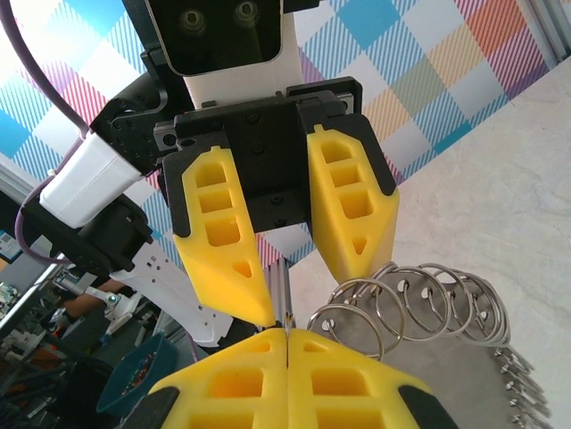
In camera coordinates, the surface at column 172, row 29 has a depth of 11.7cm.
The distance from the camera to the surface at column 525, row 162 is 54.1cm.
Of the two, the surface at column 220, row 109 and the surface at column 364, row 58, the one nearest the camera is the surface at column 220, row 109.
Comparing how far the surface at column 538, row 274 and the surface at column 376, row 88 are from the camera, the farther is the surface at column 376, row 88.
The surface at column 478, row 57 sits 68.9cm from the camera.
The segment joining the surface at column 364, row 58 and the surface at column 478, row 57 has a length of 23.0cm.
